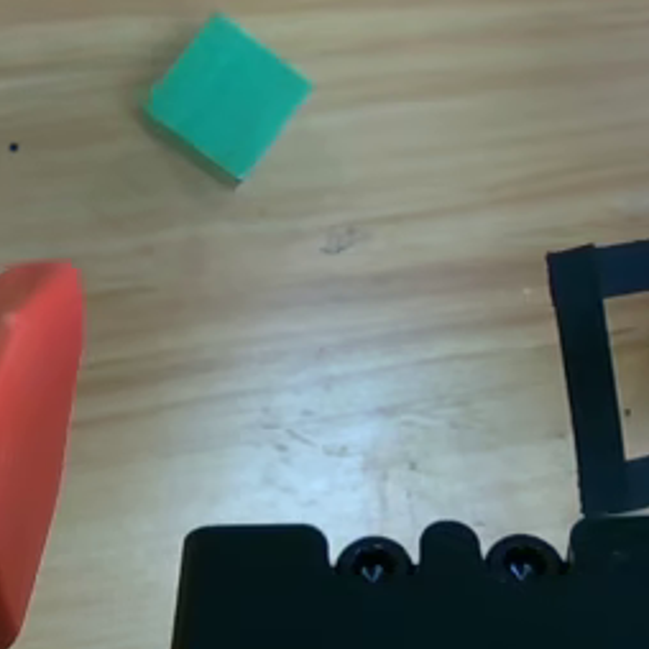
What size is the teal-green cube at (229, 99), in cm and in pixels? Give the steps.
Physical span ≈ 4.0 cm
Endpoints: (178, 60), (278, 136)
Span in pixels = sqrt((278 - 178)^2 + (136 - 60)^2) = 126 px
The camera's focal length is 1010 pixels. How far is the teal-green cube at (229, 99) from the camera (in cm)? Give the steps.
Distance = focal length * physical span / span in pixels = 1010 * 4.0 / 126 = 32.1 cm
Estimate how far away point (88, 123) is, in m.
0.359
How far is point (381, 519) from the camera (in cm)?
37.1
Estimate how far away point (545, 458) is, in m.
0.382
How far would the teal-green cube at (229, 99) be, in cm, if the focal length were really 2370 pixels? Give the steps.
Distance = focal length * physical span / span in pixels = 2370 * 4.0 / 126 = 75.2 cm
